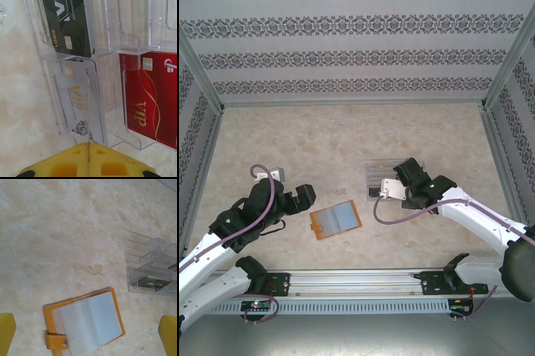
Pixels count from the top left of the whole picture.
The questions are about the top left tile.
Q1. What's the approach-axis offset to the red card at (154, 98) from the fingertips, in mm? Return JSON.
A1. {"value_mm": 60}

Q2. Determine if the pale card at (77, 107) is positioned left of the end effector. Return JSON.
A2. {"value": true}

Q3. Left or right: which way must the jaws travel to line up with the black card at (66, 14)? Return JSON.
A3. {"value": "left"}

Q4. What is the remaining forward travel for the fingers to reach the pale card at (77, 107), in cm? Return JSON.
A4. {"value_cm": 7.9}

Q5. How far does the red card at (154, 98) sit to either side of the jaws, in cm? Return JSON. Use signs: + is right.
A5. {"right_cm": 5.6}

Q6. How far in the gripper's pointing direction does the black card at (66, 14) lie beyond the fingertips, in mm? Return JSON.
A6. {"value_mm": 74}

